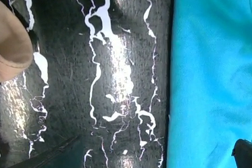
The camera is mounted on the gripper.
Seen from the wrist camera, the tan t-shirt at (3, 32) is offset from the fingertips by eleven centimetres to the left.
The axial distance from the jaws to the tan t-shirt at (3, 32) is seven centimetres.
